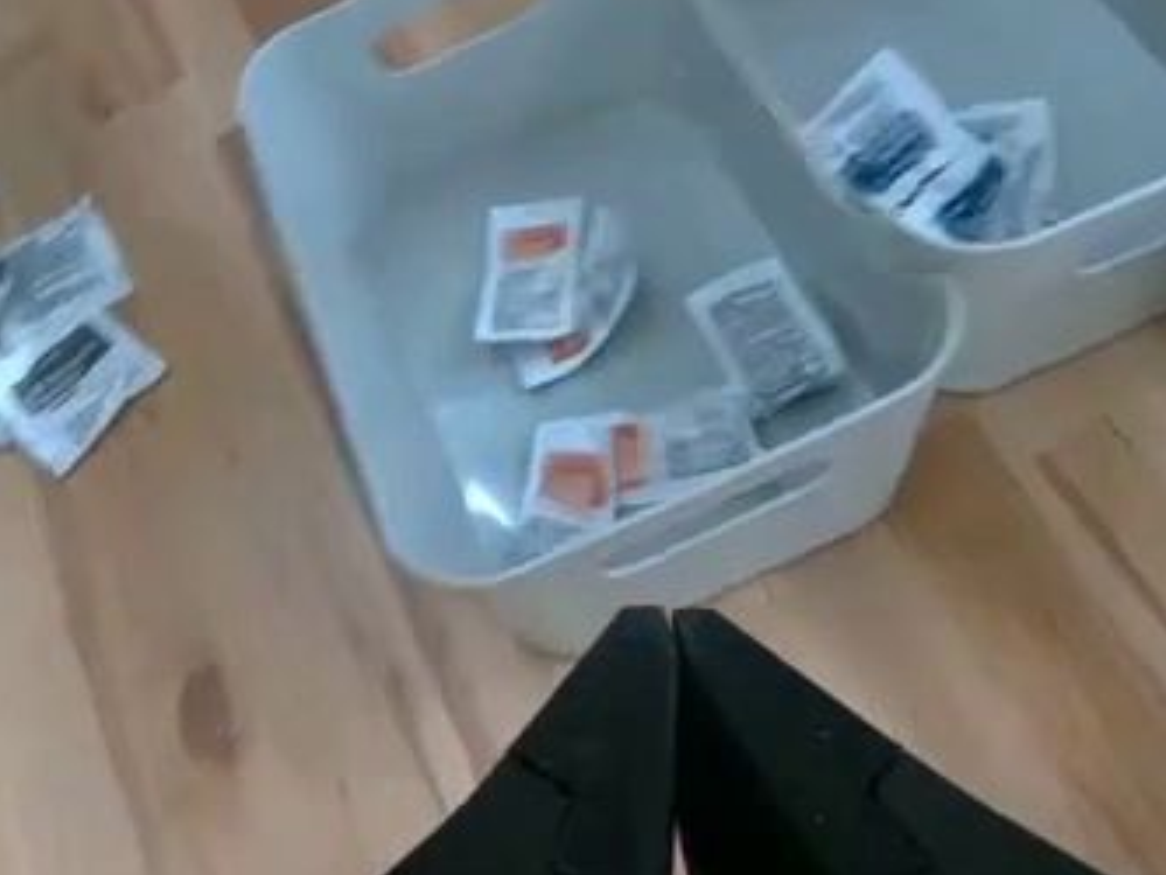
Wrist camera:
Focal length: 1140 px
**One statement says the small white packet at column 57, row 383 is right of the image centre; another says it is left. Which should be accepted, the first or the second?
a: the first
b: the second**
b

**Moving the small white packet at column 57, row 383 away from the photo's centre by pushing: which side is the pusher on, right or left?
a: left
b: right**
b

